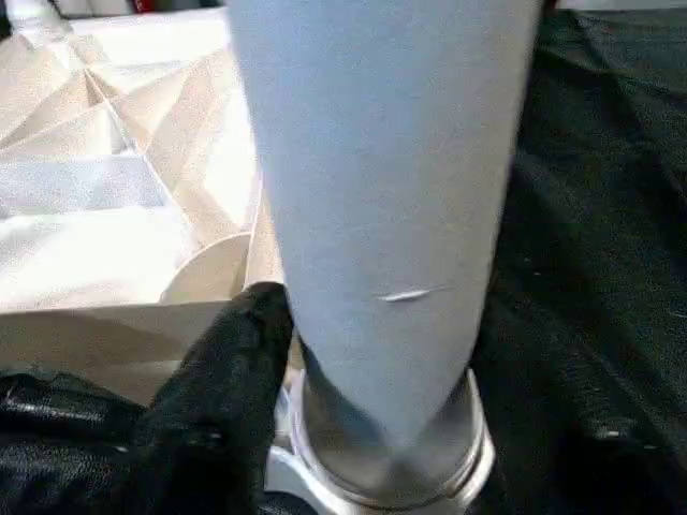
Query: How much distance separates the camera from the surface at (384, 162) (inches)? Round it. Leave out the unit.
Result: 2
Query: How far from the camera would you say the surface at (413, 120) is (inches)? Round it. Leave out the unit.
Result: 2
Query: How far away from the viewer does the surface at (362, 15) sit (inches)? Round it. Leave out the unit.
Result: 2
